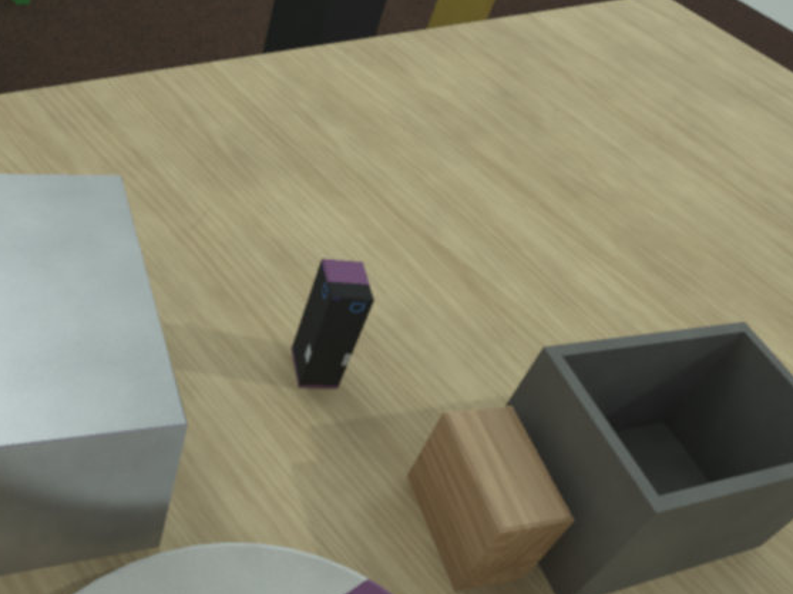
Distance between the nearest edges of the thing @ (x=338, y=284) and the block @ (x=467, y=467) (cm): 4.7 cm
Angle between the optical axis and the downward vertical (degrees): 50 deg
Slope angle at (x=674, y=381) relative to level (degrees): 90 deg
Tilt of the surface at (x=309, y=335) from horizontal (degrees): 89 deg
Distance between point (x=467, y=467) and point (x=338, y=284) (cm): 8.2 cm
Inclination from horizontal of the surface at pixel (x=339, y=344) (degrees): 90 deg
